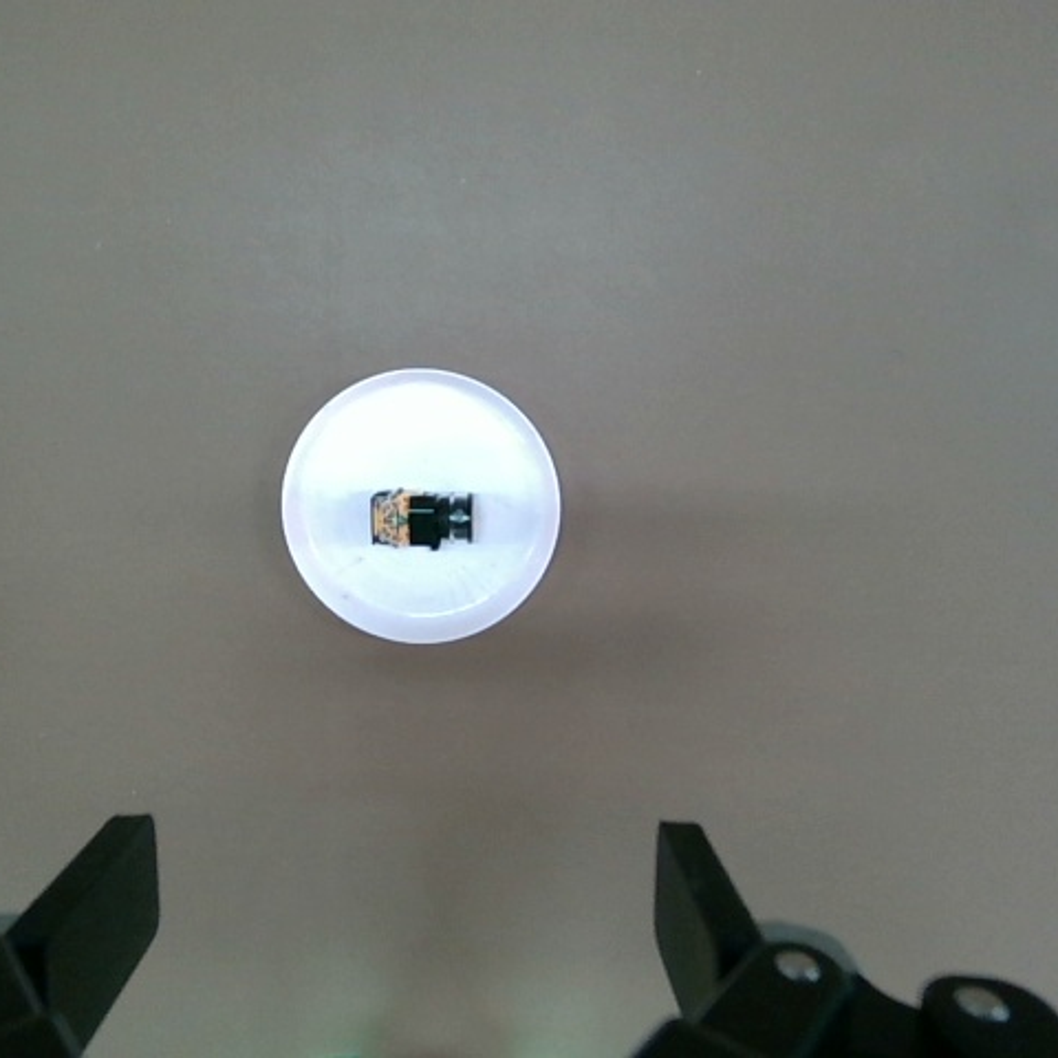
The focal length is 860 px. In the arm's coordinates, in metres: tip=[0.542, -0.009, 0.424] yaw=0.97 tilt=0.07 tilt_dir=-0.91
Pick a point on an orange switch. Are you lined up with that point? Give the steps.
Orange switch: pixel (426, 521)
Going straight down, the gripper lands at: (460, 513)
Gap right in the image ≈ -0.022 m
Gap up in the image ≈ -0.004 m
Image right, in the arm's axes = (cos(yaw), sin(yaw)) = (cos(0.97), sin(0.97)) = (0.565, 0.825)
Image up, in the arm's axes = (-sin(yaw), cos(yaw)) = (-0.825, 0.565)
Move = gap right · image right + gap up · image up = -0.022 · (0.565, 0.825) + (-0.004) · (-0.825, 0.565) = (-0.009, -0.020) m
Target = tip + move = (0.542, -0.009) + (-0.009, -0.020) = (0.533, -0.029) m
Length of the move = √((-0.009)² + (-0.020)²) = 0.022 m
Lined up (within 0.02 m)? 0.022 ≥ 0.02, so no
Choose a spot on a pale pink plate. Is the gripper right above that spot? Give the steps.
Pale pink plate: pixel (340, 580)
Going straight down, the gripper lands at: (460, 513)
Gap right in the image ≈ -0.084 m
Gap up in the image ≈ -0.049 m
Image right, in the arm's axes = (cos(yaw), sin(yaw)) = (cos(0.97), sin(0.97)) = (0.565, 0.825)
Image up, in the arm's axes = (-sin(yaw), cos(yaw)) = (-0.825, 0.565)
Move = gap right · image right + gap up · image up = -0.084 · (0.565, 0.825) + (-0.049) · (-0.825, 0.565) = (-0.007, -0.097) m
Target = tip + move = (0.542, -0.009) + (-0.007, -0.097) = (0.535, -0.106) m
Length of the move = √((-0.007)² + (-0.097)²) = 0.097 m
Lined up (within 0.02 m)? 0.097 ≥ 0.02, so no
